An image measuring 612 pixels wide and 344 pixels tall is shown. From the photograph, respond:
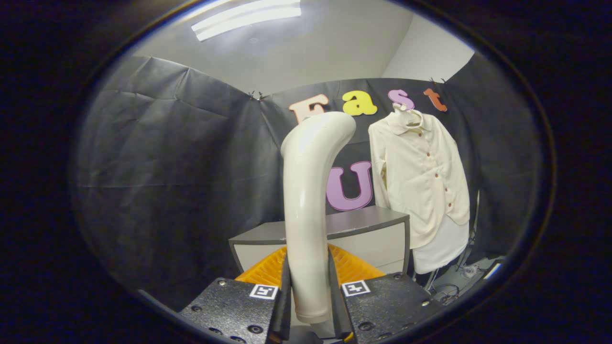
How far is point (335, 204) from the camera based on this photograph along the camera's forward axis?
87.1 cm

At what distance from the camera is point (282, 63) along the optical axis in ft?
4.484

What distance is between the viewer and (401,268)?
32.7 centimetres

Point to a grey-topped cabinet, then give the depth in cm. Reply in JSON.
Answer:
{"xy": [368, 220], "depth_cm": 42.0}

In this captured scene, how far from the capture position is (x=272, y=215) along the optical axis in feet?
2.441

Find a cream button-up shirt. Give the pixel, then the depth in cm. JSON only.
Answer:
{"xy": [420, 177], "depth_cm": 48.9}

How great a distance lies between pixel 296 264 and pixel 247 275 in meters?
0.037

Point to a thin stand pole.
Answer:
(477,205)

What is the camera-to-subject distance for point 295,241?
0.353 ft

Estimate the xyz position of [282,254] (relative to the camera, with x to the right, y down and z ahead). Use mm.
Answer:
(-23, 74, 115)

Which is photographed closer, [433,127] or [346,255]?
[346,255]

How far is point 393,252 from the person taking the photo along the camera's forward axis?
1.111 ft

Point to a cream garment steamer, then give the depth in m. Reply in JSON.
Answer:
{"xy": [306, 191], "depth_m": 0.114}

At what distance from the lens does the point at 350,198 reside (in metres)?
0.856

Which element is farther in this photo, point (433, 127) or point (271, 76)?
point (271, 76)

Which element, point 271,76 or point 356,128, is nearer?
point 356,128

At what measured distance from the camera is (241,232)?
0.605 meters

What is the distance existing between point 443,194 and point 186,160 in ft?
3.337

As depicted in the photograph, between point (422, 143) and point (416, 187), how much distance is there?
219mm

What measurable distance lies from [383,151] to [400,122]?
0.180 meters

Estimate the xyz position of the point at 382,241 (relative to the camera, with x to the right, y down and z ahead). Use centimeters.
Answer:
(18.8, 18.8, 34.6)
